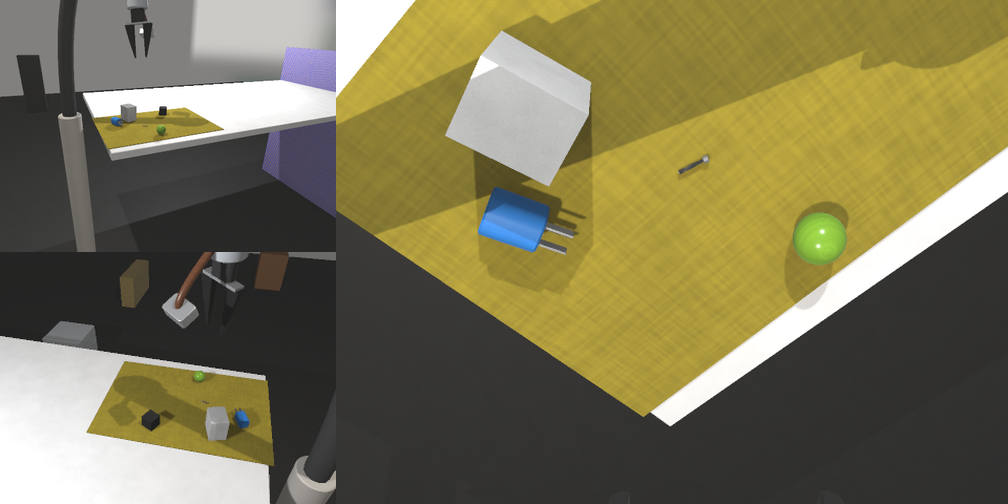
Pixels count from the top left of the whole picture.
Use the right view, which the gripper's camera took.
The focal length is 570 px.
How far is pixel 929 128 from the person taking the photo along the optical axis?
0.36 m

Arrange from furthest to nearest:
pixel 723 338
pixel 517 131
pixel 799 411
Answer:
1. pixel 799 411
2. pixel 723 338
3. pixel 517 131

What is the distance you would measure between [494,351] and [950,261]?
4.145 feet

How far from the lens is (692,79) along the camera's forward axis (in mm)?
329

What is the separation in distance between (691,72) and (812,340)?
141.5 centimetres

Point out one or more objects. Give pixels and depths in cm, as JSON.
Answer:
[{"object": "ball", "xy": [819, 238], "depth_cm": 35.7}, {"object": "block", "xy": [520, 110], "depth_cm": 26.7}, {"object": "bolt", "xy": [695, 163], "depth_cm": 35.2}, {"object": "plug", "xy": [519, 222], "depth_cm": 33.3}]

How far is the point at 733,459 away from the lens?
73.83 inches

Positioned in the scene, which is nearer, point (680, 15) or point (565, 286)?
point (680, 15)

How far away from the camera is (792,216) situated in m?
0.38

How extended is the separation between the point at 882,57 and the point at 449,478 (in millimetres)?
1863

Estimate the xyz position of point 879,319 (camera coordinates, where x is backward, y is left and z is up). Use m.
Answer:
(-1.623, -0.593, -0.191)

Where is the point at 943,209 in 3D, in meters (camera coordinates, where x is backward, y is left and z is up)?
(-0.395, -0.189, 0.030)

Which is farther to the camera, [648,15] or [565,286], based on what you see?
[565,286]

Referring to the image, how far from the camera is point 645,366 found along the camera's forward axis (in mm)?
439

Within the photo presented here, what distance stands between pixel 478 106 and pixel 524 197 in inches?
3.53

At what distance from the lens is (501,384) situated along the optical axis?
160.6cm

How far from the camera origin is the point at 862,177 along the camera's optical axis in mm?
373

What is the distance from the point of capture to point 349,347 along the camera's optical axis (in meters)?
1.49
